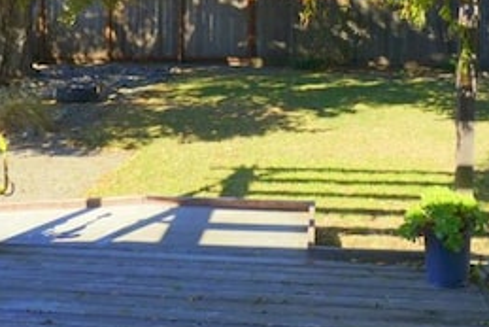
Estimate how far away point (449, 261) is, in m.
3.939
